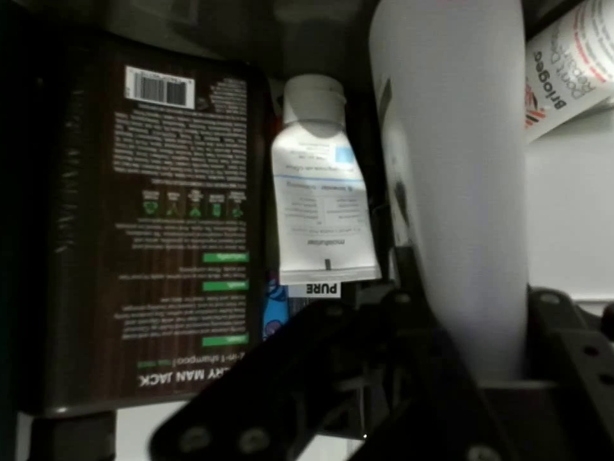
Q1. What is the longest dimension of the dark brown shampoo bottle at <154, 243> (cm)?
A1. 13.3 centimetres

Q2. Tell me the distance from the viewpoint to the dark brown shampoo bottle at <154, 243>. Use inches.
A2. 6.8 inches

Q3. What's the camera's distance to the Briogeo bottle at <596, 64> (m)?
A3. 0.152 metres

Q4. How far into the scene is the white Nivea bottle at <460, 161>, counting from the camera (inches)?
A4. 4.8 inches

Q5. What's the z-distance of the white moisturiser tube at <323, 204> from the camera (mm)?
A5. 209 millimetres

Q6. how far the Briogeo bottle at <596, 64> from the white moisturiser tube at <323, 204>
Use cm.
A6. 11.7 centimetres

